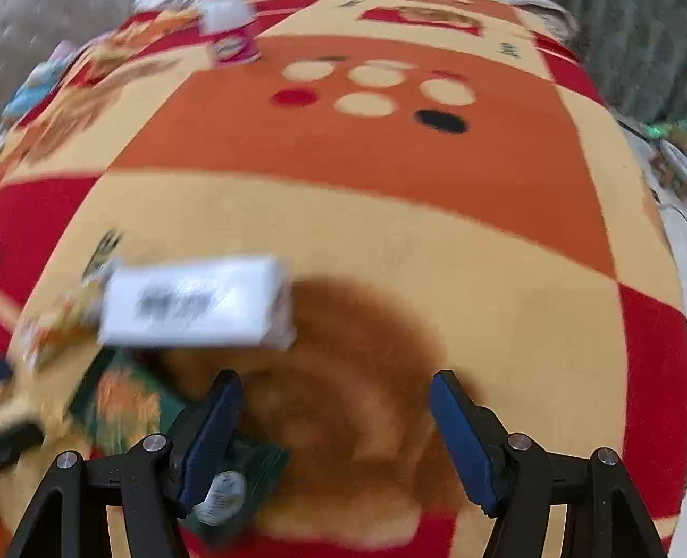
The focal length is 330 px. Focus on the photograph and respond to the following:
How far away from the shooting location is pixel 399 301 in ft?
0.436

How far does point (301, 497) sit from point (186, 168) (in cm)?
18.7

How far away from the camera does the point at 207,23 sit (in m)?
0.222

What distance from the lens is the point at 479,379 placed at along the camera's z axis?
11.6 centimetres

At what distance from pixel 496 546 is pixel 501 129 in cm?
23.4

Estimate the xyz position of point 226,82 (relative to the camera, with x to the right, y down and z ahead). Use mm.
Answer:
(-98, -170, 233)

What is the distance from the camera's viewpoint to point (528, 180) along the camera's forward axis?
0.558 ft

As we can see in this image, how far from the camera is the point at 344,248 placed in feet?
0.478

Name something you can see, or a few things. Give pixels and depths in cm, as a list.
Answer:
- green packet (227, 479): 9.1 cm

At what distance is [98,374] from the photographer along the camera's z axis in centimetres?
10.8

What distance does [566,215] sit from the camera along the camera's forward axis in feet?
0.516

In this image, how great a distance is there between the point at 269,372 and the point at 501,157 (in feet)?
0.592

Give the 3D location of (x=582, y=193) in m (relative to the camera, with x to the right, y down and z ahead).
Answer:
(0.156, -0.057, 0.167)

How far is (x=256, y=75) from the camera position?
0.771 ft

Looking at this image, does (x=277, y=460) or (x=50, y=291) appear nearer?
(x=277, y=460)

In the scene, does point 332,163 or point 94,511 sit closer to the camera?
point 94,511

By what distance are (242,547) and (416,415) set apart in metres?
0.083

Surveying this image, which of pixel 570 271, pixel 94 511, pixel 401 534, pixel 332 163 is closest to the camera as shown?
pixel 94 511
